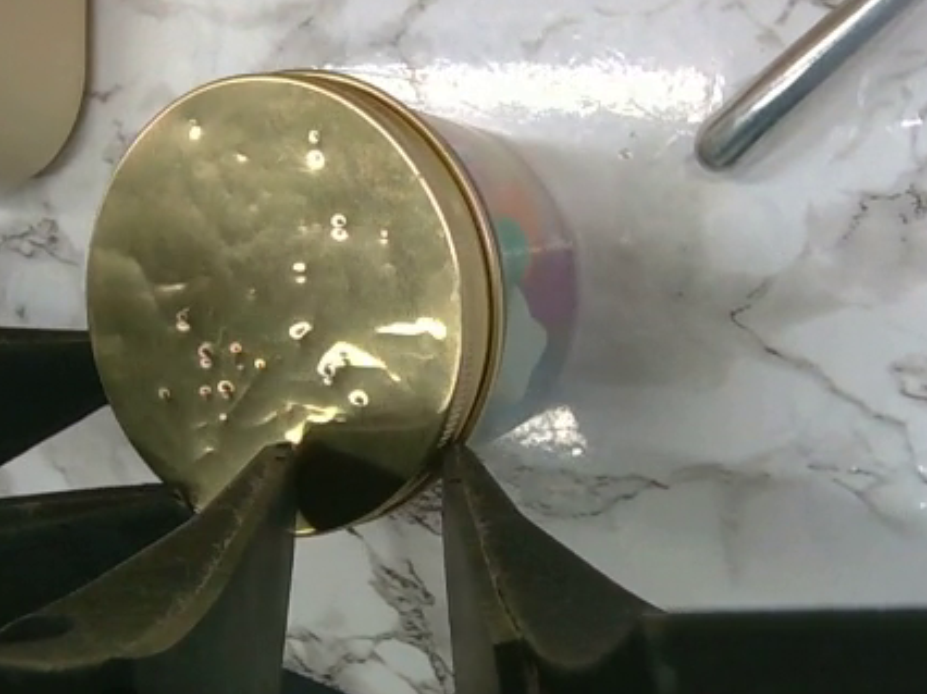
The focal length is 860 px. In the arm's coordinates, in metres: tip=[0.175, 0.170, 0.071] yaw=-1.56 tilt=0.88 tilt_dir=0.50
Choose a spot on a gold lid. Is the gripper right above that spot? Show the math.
Gold lid: pixel (290, 266)
Spot straight below the gripper: (369, 469)
Offset right in the image ≈ -0.013 m
Offset up in the image ≈ 0.035 m
Image right, in the arm's axes = (cos(yaw), sin(yaw)) = (cos(-1.56), sin(-1.56)) = (0.011, -1.000)
Image up, in the arm's axes = (-sin(yaw), cos(yaw)) = (1.000, 0.011)
Move = offset right × image right + offset up × image up = -0.013 × (0.011, -1.000) + 0.035 × (1.000, 0.011) = (0.035, 0.013) m
Target = tip + move = (0.175, 0.170) + (0.035, 0.013) = (0.210, 0.183) m
Length of the move = √(0.035² + 0.013²) = 0.037 m
Lined up (within 0.02 m)? 0.037 ≥ 0.02, so no
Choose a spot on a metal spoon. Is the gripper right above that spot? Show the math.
Metal spoon: pixel (773, 103)
Spot straight below the gripper: (369, 469)
Offset right in the image ≈ 0.059 m
Offset up in the image ≈ 0.063 m
Image right, in the arm's axes = (cos(yaw), sin(yaw)) = (cos(-1.56), sin(-1.56)) = (0.011, -1.000)
Image up, in the arm's axes = (-sin(yaw), cos(yaw)) = (1.000, 0.011)
Move = offset right × image right + offset up × image up = 0.059 × (0.011, -1.000) + 0.063 × (1.000, 0.011) = (0.064, -0.058) m
Target = tip + move = (0.175, 0.170) + (0.064, -0.058) = (0.239, 0.112) m
Length of the move = √(0.064² + (-0.058)²) = 0.086 m
Lined up (within 0.02 m)? 0.086 ≥ 0.02, so no
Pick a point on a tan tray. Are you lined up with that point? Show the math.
Tan tray: pixel (22, 5)
Spot straight below the gripper: (369, 469)
Offset right in the image ≈ -0.123 m
Offset up in the image ≈ 0.103 m
Image right, in the arm's axes = (cos(yaw), sin(yaw)) = (cos(-1.56), sin(-1.56)) = (0.011, -1.000)
Image up, in the arm's axes = (-sin(yaw), cos(yaw)) = (1.000, 0.011)
Move = offset right × image right + offset up × image up = -0.123 × (0.011, -1.000) + 0.103 × (1.000, 0.011) = (0.102, 0.124) m
Target = tip + move = (0.175, 0.170) + (0.102, 0.124) = (0.277, 0.294) m
Length of the move = √(0.102² + 0.124²) = 0.161 m
Lined up (within 0.02 m)? 0.161 ≥ 0.02, so no
